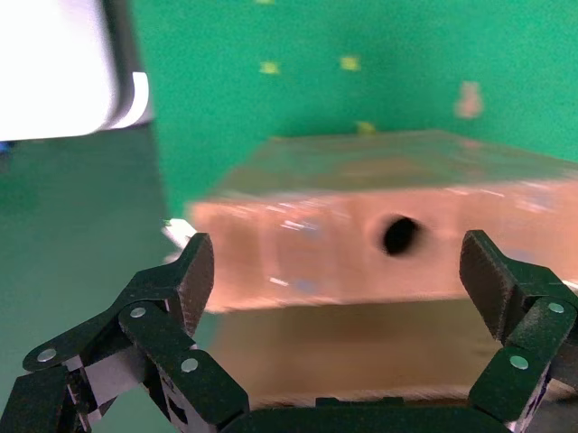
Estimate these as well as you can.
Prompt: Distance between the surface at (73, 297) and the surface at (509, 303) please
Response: 485 millimetres

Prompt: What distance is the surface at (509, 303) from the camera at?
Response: 109 millimetres

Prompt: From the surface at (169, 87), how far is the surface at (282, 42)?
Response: 113 millimetres

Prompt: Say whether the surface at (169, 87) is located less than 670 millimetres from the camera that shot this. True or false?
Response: True

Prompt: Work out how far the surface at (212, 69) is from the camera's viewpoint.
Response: 363 millimetres

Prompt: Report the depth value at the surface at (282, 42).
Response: 347 millimetres

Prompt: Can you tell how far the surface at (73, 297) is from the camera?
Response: 472 millimetres

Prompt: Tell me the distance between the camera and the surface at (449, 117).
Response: 348 millimetres

